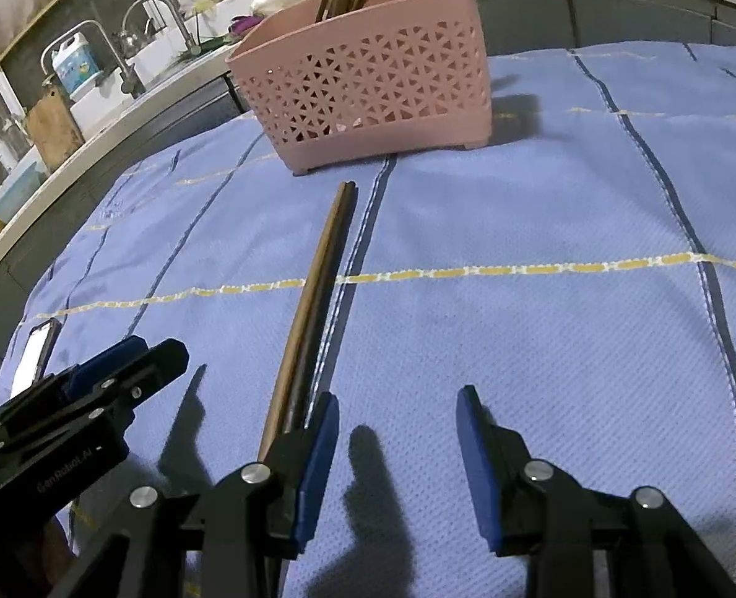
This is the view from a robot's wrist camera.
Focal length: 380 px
The point at x=144, y=220 appears at a camera distance of 34.2 cm.
The point at x=123, y=286 lies at roughly 27.2 cm from the camera.
The range from the camera to the point at x=124, y=442 is 10.8 cm.
Of the two, the point at x=215, y=304 and the point at x=291, y=17, the one nearest the camera is the point at x=215, y=304.
The picture puts the point at x=458, y=167 at a depth of 21.0 cm.
The point at x=646, y=169 is at a depth of 15.7 cm.
